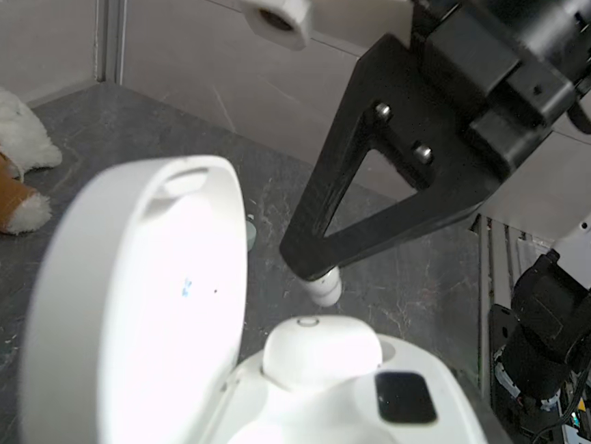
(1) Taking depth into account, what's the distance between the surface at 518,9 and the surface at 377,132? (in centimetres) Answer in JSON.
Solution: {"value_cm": 6.9}
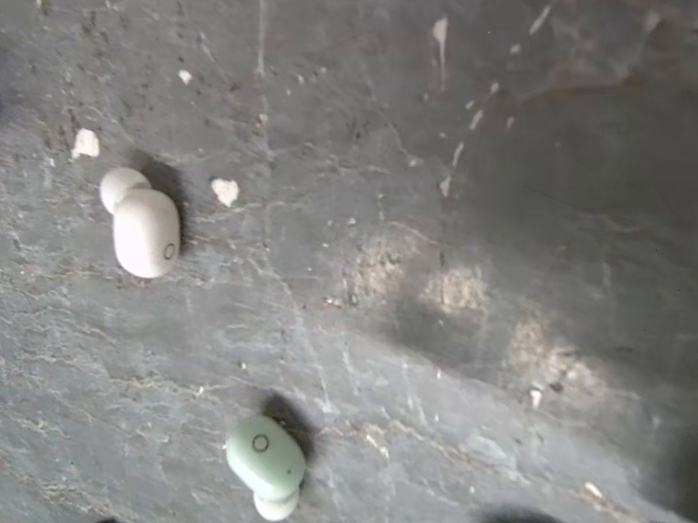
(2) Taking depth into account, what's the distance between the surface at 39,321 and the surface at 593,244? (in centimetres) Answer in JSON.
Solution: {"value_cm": 18.6}
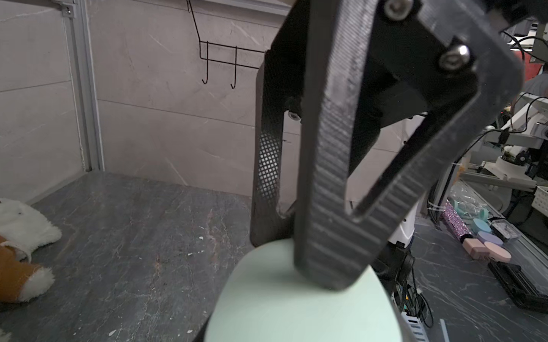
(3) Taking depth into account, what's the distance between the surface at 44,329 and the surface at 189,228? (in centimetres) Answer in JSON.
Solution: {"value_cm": 25.2}
